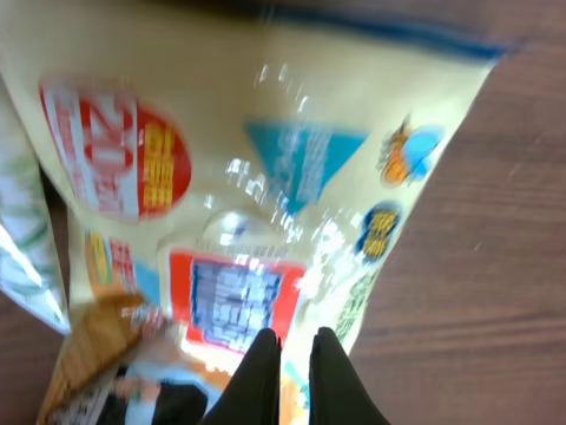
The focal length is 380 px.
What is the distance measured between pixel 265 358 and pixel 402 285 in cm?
11.9

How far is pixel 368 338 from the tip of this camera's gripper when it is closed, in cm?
11.9

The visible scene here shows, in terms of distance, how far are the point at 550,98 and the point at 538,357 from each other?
154mm

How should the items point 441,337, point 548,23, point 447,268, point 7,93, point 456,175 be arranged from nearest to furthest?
1. point 7,93
2. point 548,23
3. point 456,175
4. point 447,268
5. point 441,337

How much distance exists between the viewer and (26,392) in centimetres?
22.3

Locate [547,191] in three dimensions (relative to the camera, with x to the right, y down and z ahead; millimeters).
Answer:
(107, -8, 152)

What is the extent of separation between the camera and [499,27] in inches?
4.68

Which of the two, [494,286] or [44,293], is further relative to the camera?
[494,286]

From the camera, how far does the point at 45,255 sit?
11.6 centimetres

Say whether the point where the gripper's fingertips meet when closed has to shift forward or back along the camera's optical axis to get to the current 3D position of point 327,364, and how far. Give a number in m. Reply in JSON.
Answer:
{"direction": "back", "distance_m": 0.022}

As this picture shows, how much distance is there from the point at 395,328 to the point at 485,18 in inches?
5.68

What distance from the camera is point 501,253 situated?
0.557ft

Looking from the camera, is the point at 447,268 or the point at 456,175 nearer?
the point at 456,175

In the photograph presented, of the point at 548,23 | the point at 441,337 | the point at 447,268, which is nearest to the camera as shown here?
the point at 548,23

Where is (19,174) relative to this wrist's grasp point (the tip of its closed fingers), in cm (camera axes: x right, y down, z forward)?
(-7.2, -4.4, 0.9)

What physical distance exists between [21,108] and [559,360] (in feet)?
0.908

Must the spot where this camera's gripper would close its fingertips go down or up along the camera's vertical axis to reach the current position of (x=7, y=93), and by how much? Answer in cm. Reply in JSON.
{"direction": "up", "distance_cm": 6.4}

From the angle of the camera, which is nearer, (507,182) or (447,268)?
(507,182)

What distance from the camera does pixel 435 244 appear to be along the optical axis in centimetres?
16.6

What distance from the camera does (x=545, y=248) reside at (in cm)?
16.8

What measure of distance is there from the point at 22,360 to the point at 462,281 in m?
0.232

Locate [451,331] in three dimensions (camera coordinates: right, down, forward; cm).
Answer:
(8.8, 6.2, 19.9)

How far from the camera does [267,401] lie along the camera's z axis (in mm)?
67

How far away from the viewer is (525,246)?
0.167 metres

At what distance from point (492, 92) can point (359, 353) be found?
14.4 centimetres

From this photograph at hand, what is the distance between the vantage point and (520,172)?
0.148m

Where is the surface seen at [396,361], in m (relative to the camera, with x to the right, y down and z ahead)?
(0.063, 0.083, 0.212)
